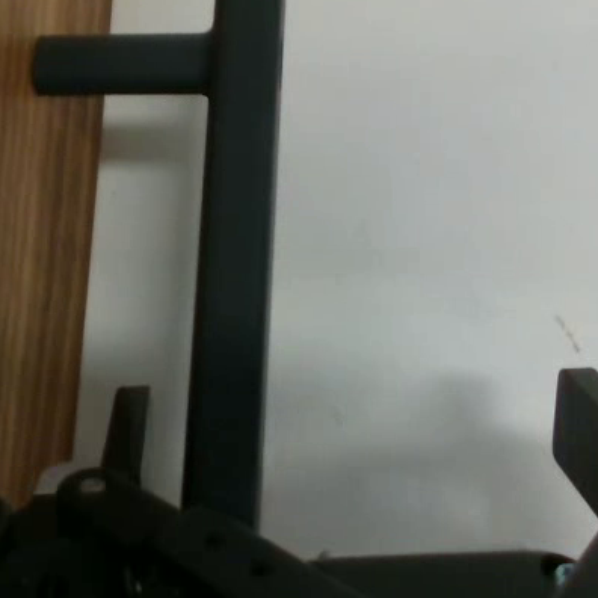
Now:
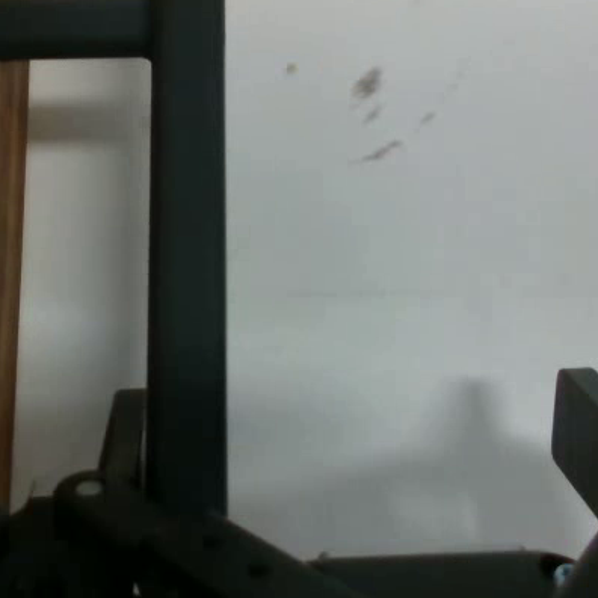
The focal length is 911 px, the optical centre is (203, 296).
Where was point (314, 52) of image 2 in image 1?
out of view
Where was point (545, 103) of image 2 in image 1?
out of view
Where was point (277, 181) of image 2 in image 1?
out of view
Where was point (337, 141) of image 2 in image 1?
out of view
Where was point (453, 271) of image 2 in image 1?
out of view
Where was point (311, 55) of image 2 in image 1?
out of view
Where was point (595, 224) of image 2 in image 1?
out of view
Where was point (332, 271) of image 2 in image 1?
out of view
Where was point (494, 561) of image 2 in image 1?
on the gripper
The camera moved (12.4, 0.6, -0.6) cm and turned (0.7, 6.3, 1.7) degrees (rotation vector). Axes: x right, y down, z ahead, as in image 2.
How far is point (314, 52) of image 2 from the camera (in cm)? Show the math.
Match in image 1: out of view, so can't triangulate
Depth: about 25.0 cm
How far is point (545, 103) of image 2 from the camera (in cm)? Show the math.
Match in image 1: out of view, so can't triangulate
Depth: about 24.1 cm
